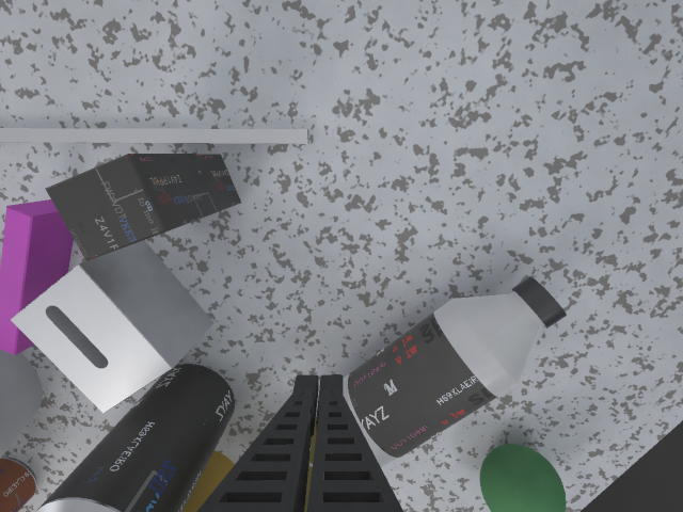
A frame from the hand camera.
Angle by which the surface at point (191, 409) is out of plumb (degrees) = 0°
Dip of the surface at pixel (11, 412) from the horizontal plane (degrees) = 77°
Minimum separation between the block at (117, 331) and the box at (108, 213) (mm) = 37 mm
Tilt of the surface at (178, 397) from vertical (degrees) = 0°
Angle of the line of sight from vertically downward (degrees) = 17°
